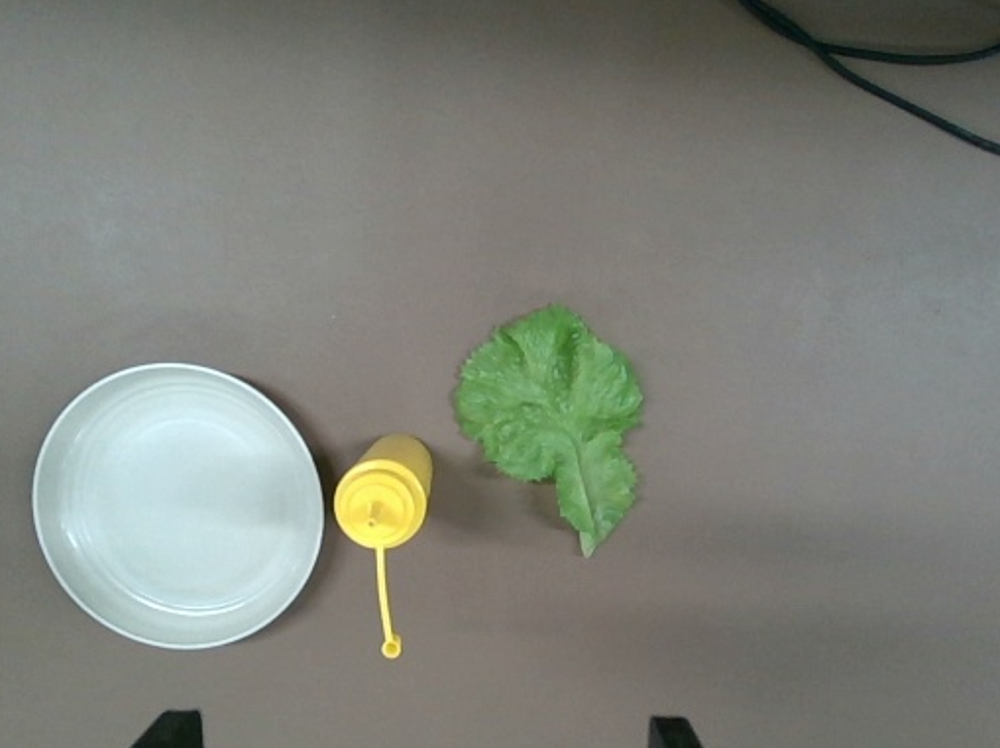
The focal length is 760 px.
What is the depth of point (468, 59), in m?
0.497
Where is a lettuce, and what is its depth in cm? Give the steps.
Pixel: (549, 399)
Edge pixels: (489, 342), (635, 485)
Size in pixels = √((635 − 489)² + (485 − 342)²) = 204 px
Actual size ≈ 14.0 cm
Depth = focal length × actual size / size in pixels = 760 × 14.0 / 204 = 52.2 cm
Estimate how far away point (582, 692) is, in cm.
55.7
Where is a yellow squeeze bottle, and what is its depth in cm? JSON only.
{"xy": [384, 491], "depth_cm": 38.2}
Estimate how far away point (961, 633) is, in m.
0.549
